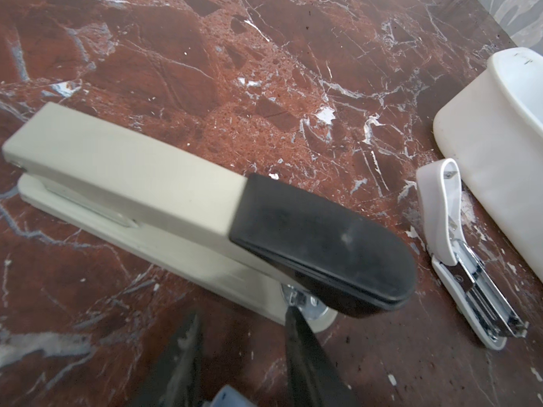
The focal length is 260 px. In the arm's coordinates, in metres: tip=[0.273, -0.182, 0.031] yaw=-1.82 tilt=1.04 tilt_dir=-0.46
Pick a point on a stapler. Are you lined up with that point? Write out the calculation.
Stapler: at (130, 179)
Where the gripper would land if lowered vertically: (220, 327)
Offset right in the image ~ -0.045 m
Offset up in the image ~ 0.039 m
Image right, in the arm's axes = (cos(yaw), sin(yaw)) = (cos(-1.82), sin(-1.82)) = (-0.247, -0.969)
Image up, in the arm's axes = (-sin(yaw), cos(yaw)) = (0.969, -0.247)
Move = offset right * image right + offset up * image up = -0.045 * (-0.247, -0.969) + 0.039 * (0.969, -0.247) = (0.049, 0.034) m
Target = tip + move = (0.273, -0.182) + (0.049, 0.034) = (0.322, -0.148) m
Distance to move = sqrt(0.049**2 + 0.034**2) = 0.060 m
Lined up (within 0.02 m)? 0.060 >= 0.02, so no
